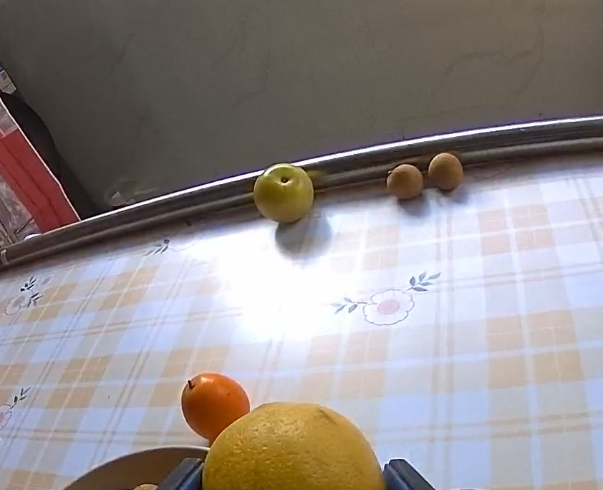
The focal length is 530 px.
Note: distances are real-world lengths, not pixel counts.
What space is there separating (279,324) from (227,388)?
0.079m

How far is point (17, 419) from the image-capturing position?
1.191ft

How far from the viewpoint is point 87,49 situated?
146.1 centimetres

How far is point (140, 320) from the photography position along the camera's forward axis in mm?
403

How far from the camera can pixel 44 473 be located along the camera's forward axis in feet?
1.003

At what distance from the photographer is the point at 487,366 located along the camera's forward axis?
0.259m

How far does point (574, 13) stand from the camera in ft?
3.744

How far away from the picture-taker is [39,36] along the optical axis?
1.447 m

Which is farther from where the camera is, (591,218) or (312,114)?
(312,114)

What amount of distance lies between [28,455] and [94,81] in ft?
4.745

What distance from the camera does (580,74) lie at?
1.238 meters

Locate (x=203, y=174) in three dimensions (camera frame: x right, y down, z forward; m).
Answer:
(-0.309, -0.230, 1.689)

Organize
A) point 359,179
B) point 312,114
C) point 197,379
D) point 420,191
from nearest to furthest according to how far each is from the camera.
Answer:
point 197,379 < point 420,191 < point 359,179 < point 312,114

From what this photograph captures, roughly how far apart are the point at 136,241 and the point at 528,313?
0.378 metres

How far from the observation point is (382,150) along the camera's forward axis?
42.6 centimetres

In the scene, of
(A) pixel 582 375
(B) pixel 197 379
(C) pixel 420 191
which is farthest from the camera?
(C) pixel 420 191

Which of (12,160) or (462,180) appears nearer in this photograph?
(462,180)

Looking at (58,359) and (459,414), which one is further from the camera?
(58,359)

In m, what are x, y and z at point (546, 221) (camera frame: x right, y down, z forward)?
(0.162, -0.020, 0.330)

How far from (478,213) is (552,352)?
13.3 centimetres

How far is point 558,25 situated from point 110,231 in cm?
120.1

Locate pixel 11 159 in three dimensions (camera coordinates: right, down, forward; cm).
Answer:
(-57.2, -19.2, 95.4)

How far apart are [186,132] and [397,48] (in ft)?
2.237
